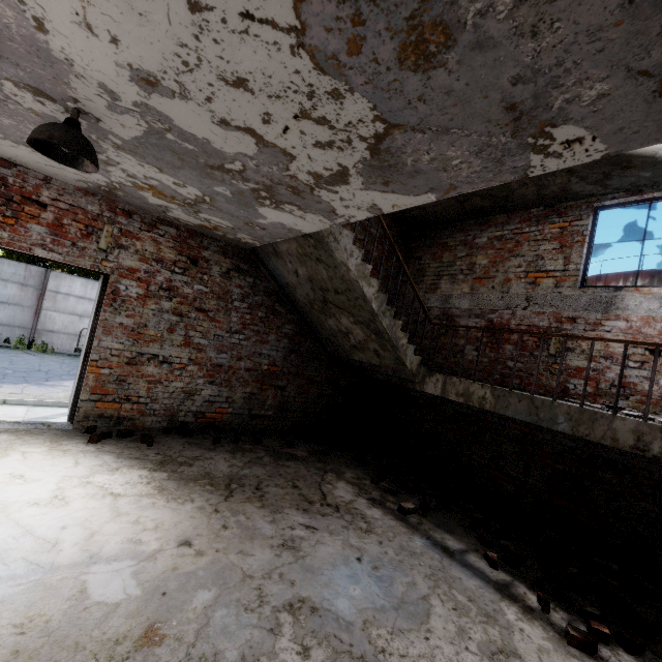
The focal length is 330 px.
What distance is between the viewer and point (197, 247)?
5.29 m

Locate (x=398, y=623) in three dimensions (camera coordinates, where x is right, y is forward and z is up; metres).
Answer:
(0.50, 2.42, -2.14)

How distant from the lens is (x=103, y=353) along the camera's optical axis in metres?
4.69

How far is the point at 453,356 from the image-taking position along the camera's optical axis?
671 cm

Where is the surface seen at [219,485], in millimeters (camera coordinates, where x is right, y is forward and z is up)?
(-1300, 3871, -1809)

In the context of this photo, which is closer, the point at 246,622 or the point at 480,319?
the point at 246,622

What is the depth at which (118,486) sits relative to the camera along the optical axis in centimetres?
339

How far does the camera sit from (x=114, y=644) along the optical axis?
6.02 feet

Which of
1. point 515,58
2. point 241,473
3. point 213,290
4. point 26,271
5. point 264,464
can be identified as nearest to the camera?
point 515,58

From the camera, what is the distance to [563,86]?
1454 millimetres

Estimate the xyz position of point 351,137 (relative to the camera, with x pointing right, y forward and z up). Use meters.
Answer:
(0.13, 2.12, 1.24)

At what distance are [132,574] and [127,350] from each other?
3305 millimetres

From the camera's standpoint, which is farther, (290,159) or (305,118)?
(290,159)

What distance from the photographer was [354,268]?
164 inches

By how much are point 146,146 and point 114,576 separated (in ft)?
10.9

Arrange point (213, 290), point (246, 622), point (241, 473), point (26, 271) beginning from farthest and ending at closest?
point (26, 271) > point (213, 290) > point (241, 473) > point (246, 622)

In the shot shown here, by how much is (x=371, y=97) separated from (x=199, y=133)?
1.41 metres

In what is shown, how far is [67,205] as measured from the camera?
4297 millimetres

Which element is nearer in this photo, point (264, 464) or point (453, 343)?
point (264, 464)

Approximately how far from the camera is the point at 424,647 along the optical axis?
2.26 m

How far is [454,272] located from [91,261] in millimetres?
6446

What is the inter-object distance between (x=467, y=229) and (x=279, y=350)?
4.69 metres

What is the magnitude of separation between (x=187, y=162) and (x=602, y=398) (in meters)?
6.02
